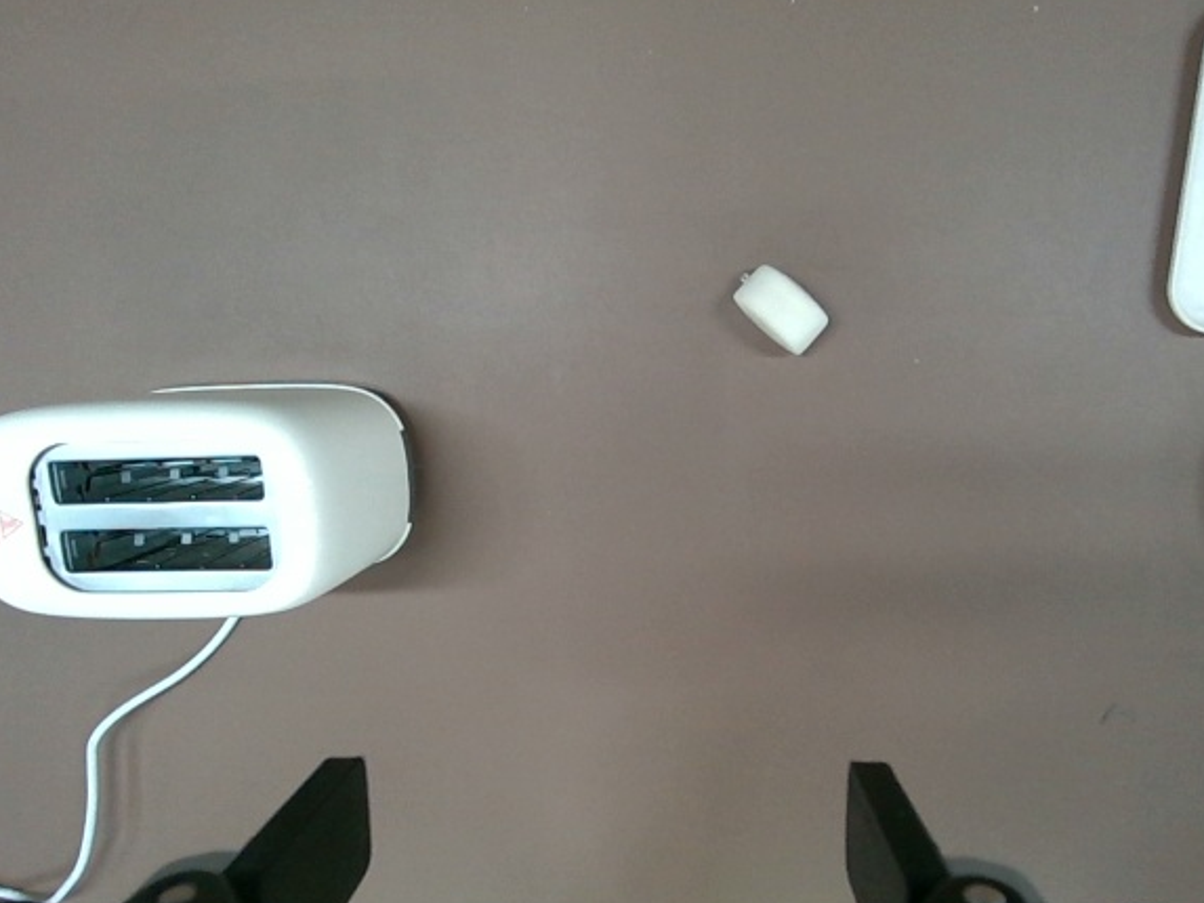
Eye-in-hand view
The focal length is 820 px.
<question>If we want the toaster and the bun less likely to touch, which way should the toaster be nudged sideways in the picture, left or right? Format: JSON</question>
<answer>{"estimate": "left"}</answer>
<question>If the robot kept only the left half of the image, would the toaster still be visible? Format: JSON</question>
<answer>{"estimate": "yes"}</answer>
